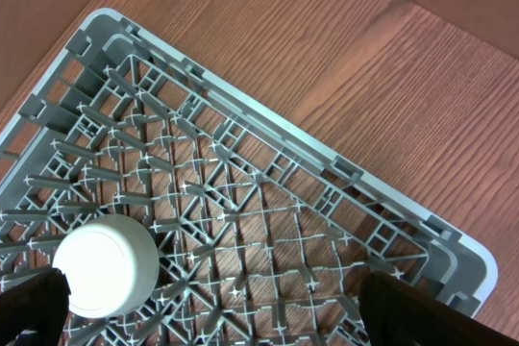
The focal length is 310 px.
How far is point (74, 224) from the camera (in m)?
0.424
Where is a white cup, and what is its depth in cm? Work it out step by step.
Location: (106, 258)
Edge pixels: (90, 221), (125, 311)
Size in pixels = √((125 - 90)² + (311 - 221)²) = 97 px
Real size ≈ 10.2 cm
Depth = focal length × real size / size in pixels = 310 × 10.2 / 97 = 32.6 cm
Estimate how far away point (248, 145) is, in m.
0.404
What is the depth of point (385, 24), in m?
0.404
